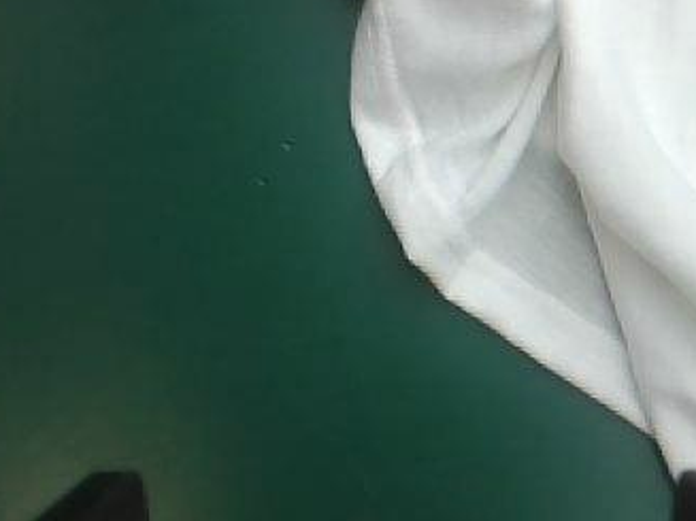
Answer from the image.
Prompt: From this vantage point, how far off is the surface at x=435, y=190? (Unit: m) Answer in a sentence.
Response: From the viewpoint of this photo, the surface at x=435, y=190 is 0.306 m away.

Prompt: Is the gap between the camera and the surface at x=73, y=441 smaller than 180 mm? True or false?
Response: false

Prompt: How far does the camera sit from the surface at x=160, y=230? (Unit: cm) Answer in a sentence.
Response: The surface at x=160, y=230 lies at roughly 32.5 cm from the camera.

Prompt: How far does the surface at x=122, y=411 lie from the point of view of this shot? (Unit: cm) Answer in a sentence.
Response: Measured from the camera, the surface at x=122, y=411 is 32.3 cm away.

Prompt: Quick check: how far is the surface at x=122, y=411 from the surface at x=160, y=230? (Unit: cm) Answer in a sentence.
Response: The estimated distance from the surface at x=160, y=230 to the surface at x=122, y=411 is 5.6 cm.

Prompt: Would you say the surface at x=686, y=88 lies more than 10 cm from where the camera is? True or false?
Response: true

